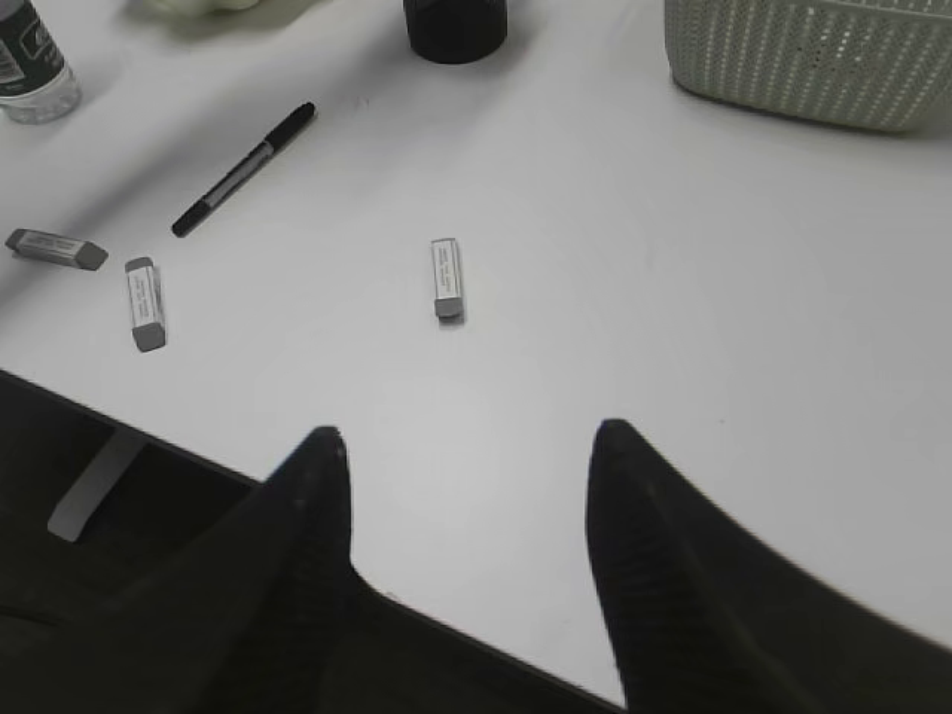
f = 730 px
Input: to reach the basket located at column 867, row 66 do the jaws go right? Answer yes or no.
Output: yes
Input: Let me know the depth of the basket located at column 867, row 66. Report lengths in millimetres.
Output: 414
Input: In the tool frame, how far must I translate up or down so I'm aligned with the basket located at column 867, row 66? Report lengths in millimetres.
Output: 37 up
